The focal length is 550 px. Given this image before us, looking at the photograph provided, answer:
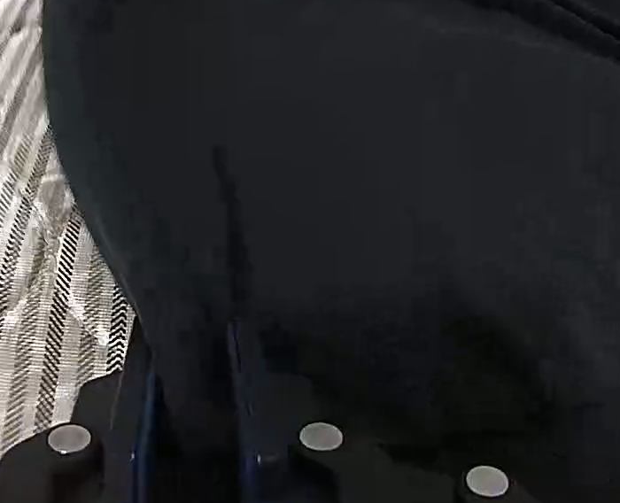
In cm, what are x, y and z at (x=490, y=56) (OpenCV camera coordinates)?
(8.7, -8.7, 23.5)

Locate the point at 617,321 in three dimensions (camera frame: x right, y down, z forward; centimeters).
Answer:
(11.1, 2.7, 17.3)

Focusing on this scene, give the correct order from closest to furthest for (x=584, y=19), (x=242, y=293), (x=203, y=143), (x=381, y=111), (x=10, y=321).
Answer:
(x=10, y=321), (x=242, y=293), (x=203, y=143), (x=381, y=111), (x=584, y=19)

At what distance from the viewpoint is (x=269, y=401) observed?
89 millimetres

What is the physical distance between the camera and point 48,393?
4.52 inches

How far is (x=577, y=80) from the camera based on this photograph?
247 millimetres

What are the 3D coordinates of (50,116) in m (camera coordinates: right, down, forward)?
(-0.073, -0.038, 0.139)

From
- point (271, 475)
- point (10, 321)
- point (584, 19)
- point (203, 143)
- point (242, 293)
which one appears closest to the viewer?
point (271, 475)

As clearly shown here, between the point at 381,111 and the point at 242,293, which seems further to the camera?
the point at 381,111

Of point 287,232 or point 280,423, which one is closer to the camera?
point 280,423

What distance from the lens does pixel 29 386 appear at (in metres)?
0.114

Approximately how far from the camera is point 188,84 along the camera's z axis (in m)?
0.172

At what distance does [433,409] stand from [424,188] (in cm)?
7.3

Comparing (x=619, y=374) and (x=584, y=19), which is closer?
(x=619, y=374)

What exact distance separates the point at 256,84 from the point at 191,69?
0.023 m

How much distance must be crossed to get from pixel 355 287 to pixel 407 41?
124mm

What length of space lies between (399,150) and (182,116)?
0.245 feet

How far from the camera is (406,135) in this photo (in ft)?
0.627

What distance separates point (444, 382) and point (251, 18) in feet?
0.492

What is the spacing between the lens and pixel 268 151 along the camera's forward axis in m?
0.170

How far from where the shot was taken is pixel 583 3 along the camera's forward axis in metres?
0.312

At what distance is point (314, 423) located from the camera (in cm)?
8.5

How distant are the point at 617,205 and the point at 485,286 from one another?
9.2 centimetres
